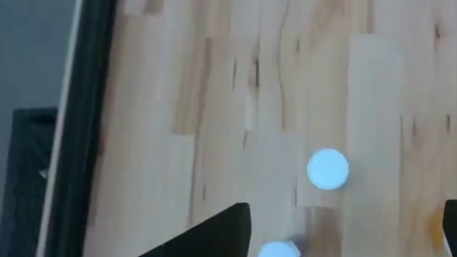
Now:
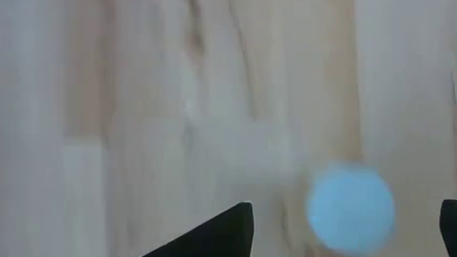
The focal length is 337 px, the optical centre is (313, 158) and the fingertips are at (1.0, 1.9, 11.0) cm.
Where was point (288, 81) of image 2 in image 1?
[306, 110]
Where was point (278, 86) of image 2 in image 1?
[300, 113]
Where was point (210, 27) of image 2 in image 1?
[263, 77]
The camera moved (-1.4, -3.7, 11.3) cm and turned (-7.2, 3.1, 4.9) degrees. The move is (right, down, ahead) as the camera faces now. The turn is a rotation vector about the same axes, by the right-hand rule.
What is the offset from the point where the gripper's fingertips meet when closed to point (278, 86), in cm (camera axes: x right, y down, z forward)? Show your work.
Same point in image 1: (300, 113)
Lens distortion: small
With the camera's turn undone = (300, 113) rotated by (7.2, -3.1, -4.9) degrees = (275, 71)
Disparity in y = 71 - 86 = -15 px
Pixels from centre = 71 - 158 = -87 px
Depth = (focal length · move down - pixels from centre · move ahead) / disparity = (337 · (-3.7) - (-87) · 11.3) / (-15) = (-1246.9 - (-983.1)) / (-15) = -263.8 / (-15) = 17.6 cm
Right of the camera = (x - centre x) · depth / focal length = (278 - 313) · 17.6 / 337 = -1.8 cm
Down from the camera = (y - centre y) · depth / focal length = (86 - 158) · 17.6 / 337 = -3.8 cm
Offset = (right, down, depth) - fingertips = (-1.8, -3.8, 17.6) - (1.0, 1.9, 11.0) = (-2.8, -5.7, 6.6) cm
If I closed now, would that point be between the fingertips? no
